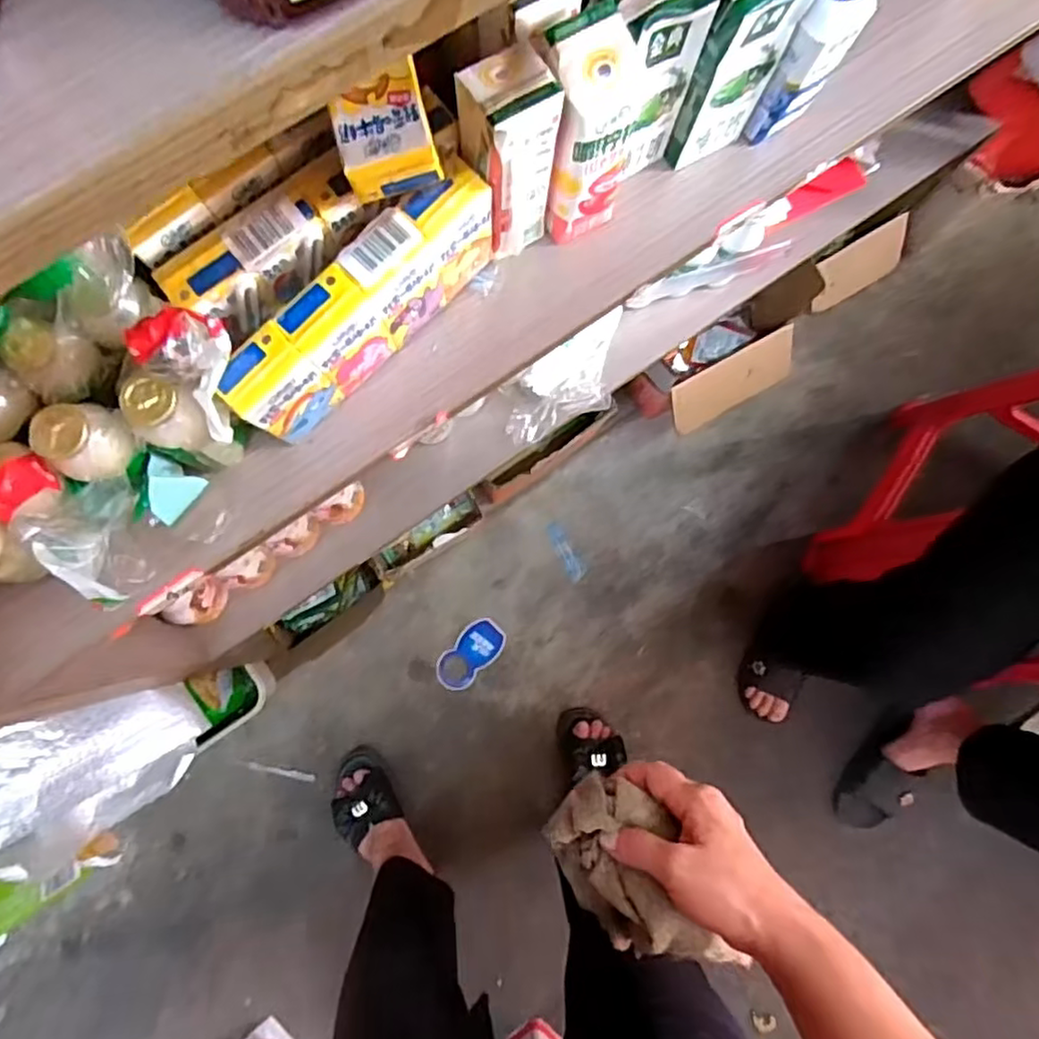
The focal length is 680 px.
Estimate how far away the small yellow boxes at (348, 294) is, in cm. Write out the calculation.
Edges: (243, 420), (489, 187)
Real size: about 20.8 cm
Apparent size = sqrt((489 - 243)^2 + (420 - 187)^2) = 339 px
Depth = focal length * real size / apparent size = 680 * 20.8 / 339 = 41.7 cm
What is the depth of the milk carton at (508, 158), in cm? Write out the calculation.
Edges: (500, 50), (518, 255)
Real size: about 12.1 cm
Apparent size = sqrt((518 - 500)^2 + (255 - 50)^2) = 206 px
Depth = focal length * real size / apparent size = 680 * 12.1 / 206 = 39.9 cm
